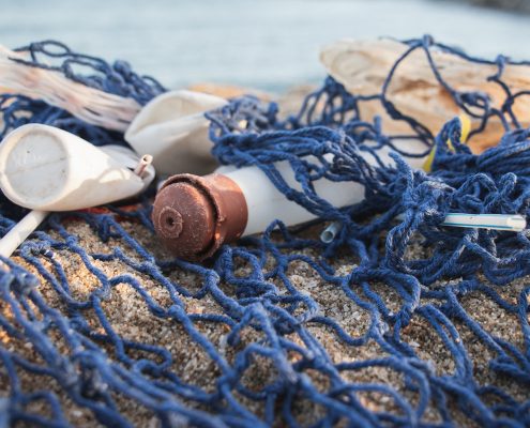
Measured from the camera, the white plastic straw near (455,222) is 15.4 inches away.
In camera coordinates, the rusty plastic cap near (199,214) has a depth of 15.6 inches.
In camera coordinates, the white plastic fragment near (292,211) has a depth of 17.4 inches.
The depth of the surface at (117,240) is 16.9 inches.
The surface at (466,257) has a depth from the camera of 15.6 inches.
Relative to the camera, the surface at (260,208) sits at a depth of 16.9 inches.
